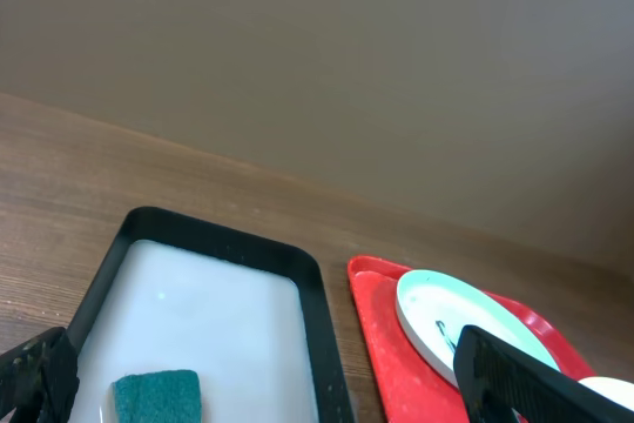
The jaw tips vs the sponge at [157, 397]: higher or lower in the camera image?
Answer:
Higher
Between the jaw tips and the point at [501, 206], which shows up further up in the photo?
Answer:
The point at [501, 206]
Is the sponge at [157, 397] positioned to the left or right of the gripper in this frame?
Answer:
Left
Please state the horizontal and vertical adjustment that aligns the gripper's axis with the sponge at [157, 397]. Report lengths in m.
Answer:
0.061m left / 0.114m down
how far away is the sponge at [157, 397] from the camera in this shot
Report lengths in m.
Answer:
Roughly 0.212m
